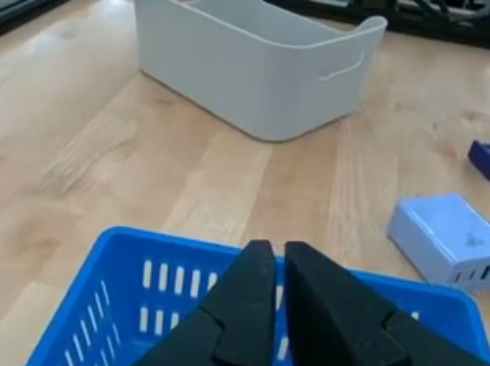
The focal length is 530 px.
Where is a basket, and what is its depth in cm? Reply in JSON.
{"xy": [254, 61], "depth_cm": 38.3}
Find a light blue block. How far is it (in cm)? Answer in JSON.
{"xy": [462, 258], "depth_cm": 28.8}
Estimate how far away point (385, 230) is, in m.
0.347
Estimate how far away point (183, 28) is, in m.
0.430
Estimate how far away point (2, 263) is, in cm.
28.6
